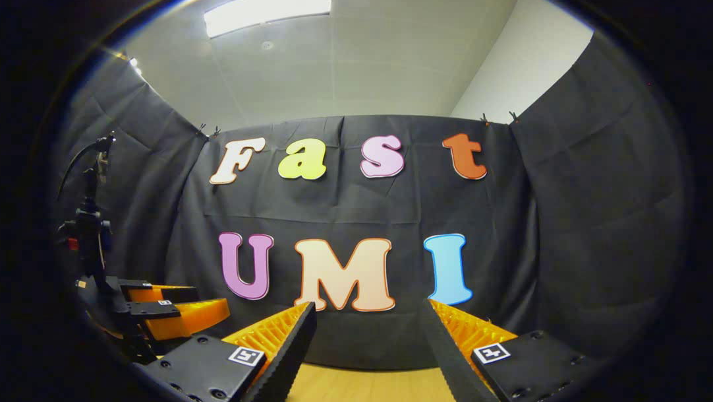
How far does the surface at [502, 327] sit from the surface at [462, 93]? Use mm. 2398mm.
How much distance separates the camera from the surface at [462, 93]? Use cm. 183.7cm.
